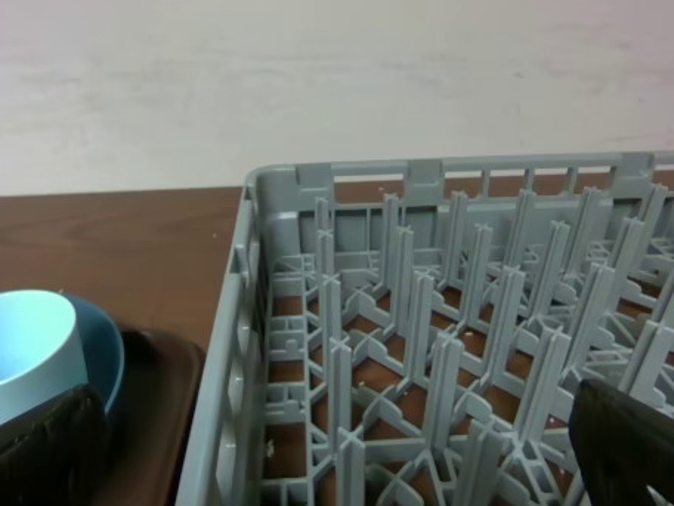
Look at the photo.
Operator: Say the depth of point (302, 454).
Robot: 26.7cm
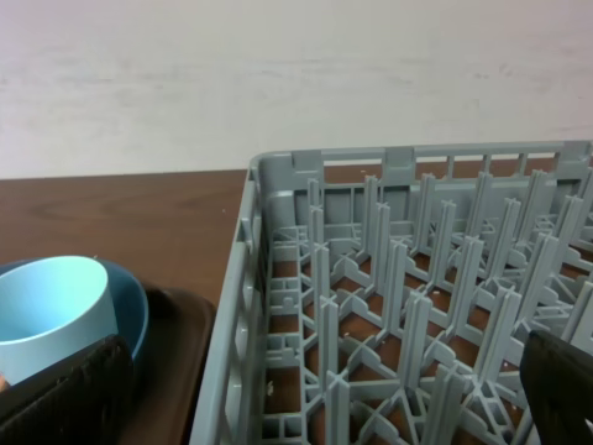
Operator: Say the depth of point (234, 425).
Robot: 18.0cm
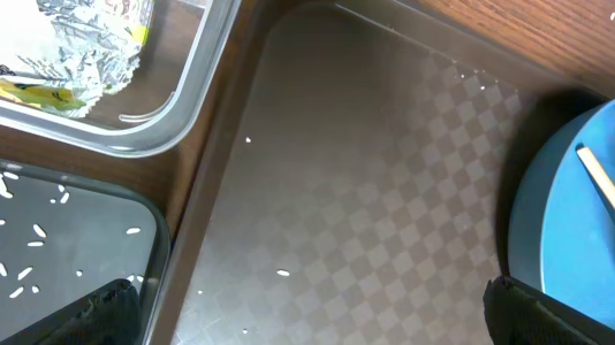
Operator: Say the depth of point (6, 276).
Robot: 17.5cm
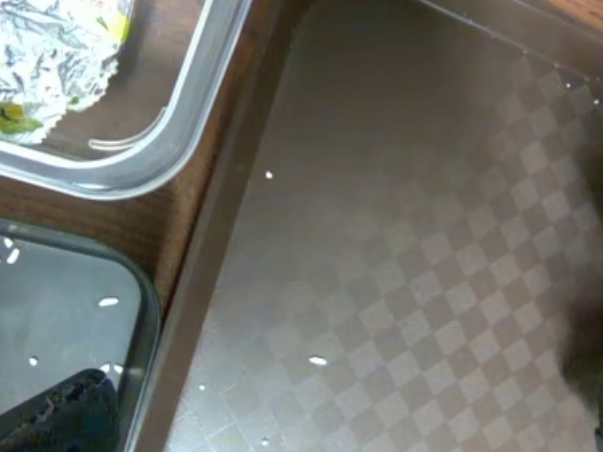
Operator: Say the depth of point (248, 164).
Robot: 20.6cm
